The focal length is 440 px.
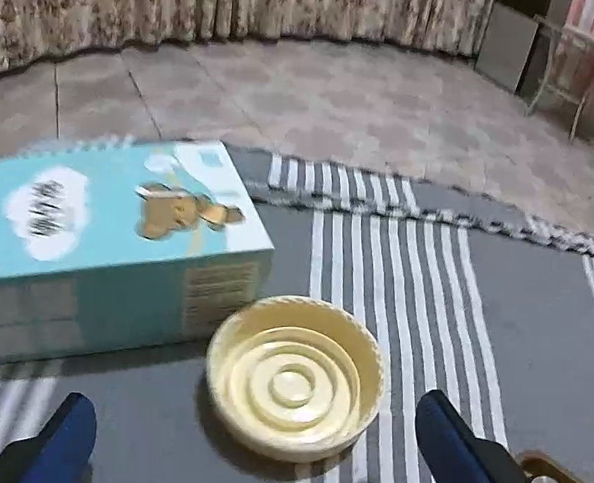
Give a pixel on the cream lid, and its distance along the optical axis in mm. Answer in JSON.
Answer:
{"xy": [296, 386], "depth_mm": 136}

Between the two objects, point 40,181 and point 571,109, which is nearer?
point 40,181

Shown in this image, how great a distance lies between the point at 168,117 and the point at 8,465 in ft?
4.479

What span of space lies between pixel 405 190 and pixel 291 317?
0.137 m

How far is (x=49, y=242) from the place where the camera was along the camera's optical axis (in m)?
0.117

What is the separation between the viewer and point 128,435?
0.401 feet

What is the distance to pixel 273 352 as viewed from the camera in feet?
0.467

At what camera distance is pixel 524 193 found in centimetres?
134.1

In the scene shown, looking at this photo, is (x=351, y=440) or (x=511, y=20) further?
(x=511, y=20)

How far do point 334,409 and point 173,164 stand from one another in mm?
106

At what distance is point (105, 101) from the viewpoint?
4.440 feet

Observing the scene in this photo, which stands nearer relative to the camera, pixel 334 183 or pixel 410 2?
pixel 334 183

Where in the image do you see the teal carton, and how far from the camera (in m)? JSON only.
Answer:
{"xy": [113, 263], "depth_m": 0.119}

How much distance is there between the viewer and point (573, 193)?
1.449 metres

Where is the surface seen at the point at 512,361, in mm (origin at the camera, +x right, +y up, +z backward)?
(98, -51, -174)

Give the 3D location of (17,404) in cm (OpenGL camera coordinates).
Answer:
(-9.4, -5.4, -11.8)

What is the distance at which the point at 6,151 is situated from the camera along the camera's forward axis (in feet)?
3.476

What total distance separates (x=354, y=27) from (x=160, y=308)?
244.8cm

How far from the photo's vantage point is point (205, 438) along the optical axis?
5.04 inches
